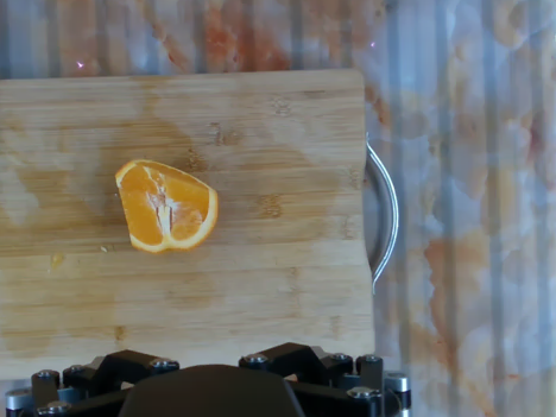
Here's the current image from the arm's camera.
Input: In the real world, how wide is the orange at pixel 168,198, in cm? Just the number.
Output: 6.8
